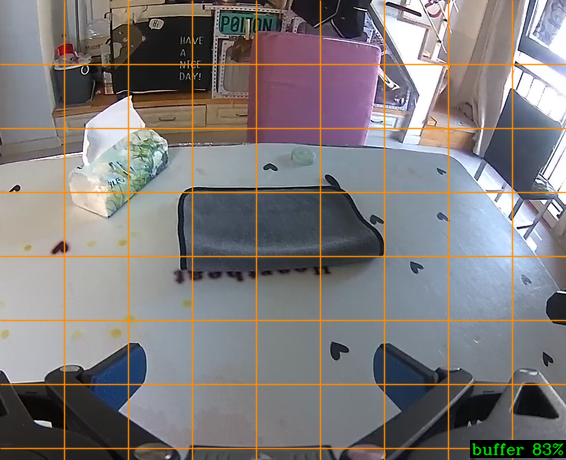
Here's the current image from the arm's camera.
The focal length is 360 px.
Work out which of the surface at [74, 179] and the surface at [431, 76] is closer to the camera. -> surface at [74, 179]
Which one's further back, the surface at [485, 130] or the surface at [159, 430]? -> surface at [485, 130]
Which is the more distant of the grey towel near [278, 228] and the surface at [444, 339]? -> grey towel near [278, 228]
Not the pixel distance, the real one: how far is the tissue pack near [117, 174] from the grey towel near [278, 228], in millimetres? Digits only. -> 264
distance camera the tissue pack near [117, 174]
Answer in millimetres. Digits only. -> 514
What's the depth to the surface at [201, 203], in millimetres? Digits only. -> 564
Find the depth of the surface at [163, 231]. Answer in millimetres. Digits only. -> 523
